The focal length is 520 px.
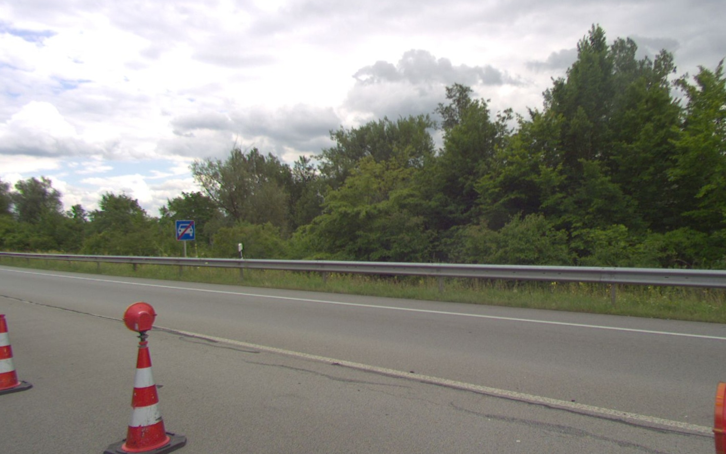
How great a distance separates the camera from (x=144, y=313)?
11087 millimetres

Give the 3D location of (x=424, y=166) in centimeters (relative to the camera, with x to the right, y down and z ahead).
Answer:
(256, -245, 2138)

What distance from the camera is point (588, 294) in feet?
38.0

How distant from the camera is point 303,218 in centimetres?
6894

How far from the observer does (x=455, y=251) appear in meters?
17.8

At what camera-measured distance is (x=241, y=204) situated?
50108mm

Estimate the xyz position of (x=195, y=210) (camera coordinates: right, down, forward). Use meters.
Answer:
(-15.51, -1.45, 49.72)

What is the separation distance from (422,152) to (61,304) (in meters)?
15.5

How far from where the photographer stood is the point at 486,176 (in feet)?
66.9

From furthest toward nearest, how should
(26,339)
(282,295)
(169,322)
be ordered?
(282,295) > (169,322) > (26,339)

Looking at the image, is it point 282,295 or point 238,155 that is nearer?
point 282,295

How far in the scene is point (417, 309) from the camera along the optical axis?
10367 millimetres

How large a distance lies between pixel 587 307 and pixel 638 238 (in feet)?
21.5

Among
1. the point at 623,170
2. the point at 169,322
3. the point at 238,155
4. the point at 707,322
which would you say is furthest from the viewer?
the point at 238,155

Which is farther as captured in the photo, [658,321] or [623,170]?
[623,170]

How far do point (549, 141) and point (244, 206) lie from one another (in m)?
37.4

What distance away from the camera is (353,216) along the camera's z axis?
1934cm

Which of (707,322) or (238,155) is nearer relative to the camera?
(707,322)

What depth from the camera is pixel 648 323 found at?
26.0ft

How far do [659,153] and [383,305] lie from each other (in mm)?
10964

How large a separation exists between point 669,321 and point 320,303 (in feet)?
23.0

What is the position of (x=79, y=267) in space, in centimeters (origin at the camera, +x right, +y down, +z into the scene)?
(-1402, 198, 2692)

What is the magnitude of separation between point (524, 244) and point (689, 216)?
6.34m
